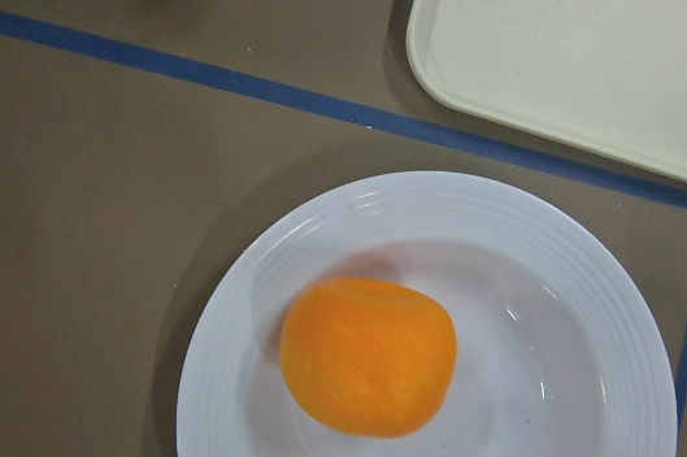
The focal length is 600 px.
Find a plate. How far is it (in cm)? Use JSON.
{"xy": [548, 443], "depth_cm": 32.0}
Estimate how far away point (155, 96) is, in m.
0.28
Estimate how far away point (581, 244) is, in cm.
29.0
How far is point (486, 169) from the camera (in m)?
0.32
